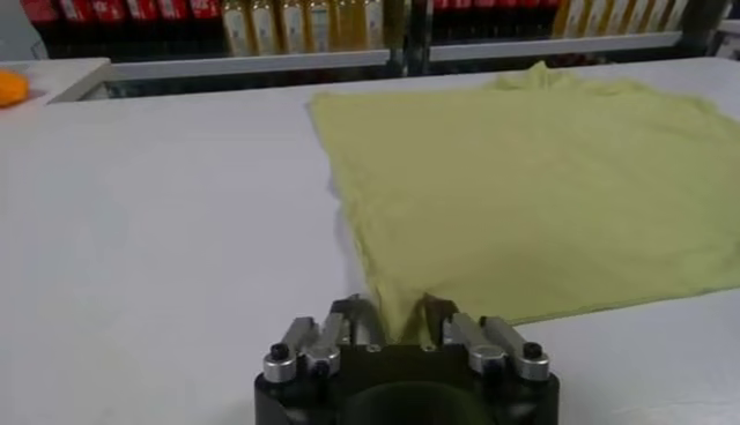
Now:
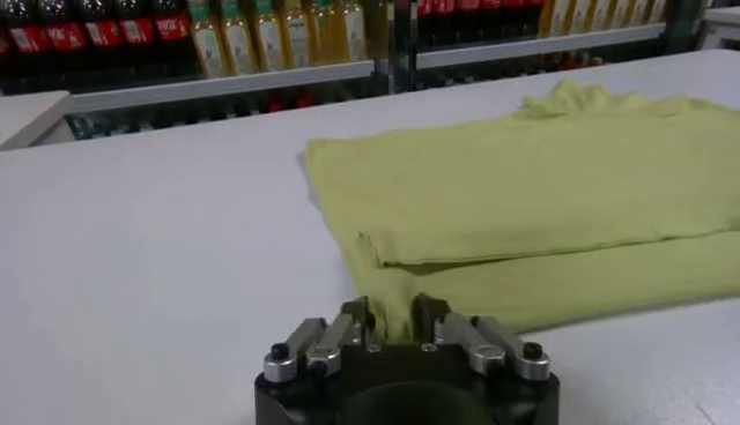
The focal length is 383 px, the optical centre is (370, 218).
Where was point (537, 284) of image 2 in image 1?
[479, 227]
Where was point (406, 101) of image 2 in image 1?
[407, 85]
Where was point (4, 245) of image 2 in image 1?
[60, 173]
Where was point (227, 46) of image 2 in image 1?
[253, 28]
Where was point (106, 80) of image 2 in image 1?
[142, 52]
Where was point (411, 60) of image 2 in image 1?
[424, 52]
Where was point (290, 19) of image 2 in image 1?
[313, 5]
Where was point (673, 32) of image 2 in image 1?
[688, 41]
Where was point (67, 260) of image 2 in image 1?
[109, 187]
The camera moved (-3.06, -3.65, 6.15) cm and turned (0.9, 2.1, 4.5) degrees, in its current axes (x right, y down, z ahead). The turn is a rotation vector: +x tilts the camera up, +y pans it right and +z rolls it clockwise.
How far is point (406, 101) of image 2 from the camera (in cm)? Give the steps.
In image 1: (407, 85)
Lens distortion: small
Without the rotation = (407, 85) rotated by (-0.9, -2.1, -4.5) degrees = (383, 90)
Shift in x = 383 − 406 = -23 px
Pixels from centre = 383 − 370 = 13 px
Depth = (focal length × move right − pixels from centre × move ahead) / shift = (383 × (-3.06) − 13 × 6.15) / (-23) = (-1171.98 − 79.95) / (-23) = -1251.93 / (-23) = 54.4 cm
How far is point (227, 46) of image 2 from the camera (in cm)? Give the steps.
In image 1: (253, 28)
Lens distortion: small
Without the rotation = (253, 28) rotated by (-0.9, -2.1, -4.5) degrees = (224, 43)
Shift in x = 224 − 227 = -3 px, too small to triangulate
Depth ≈ 92.5 cm
